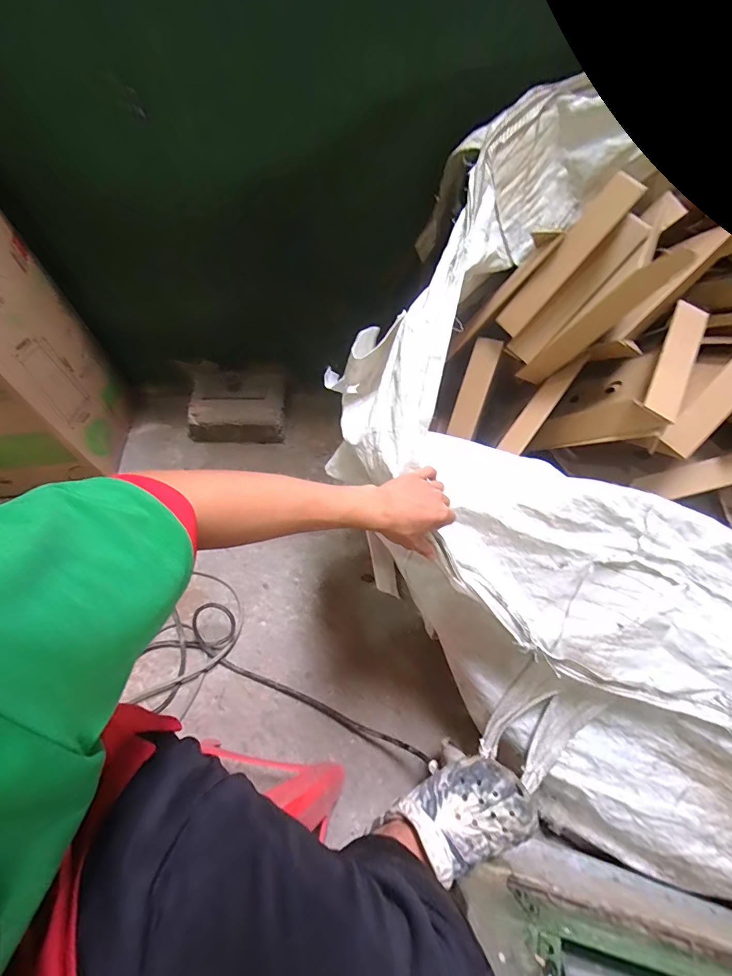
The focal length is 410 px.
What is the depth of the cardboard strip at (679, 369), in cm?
63.7
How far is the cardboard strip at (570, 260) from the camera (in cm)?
62.7
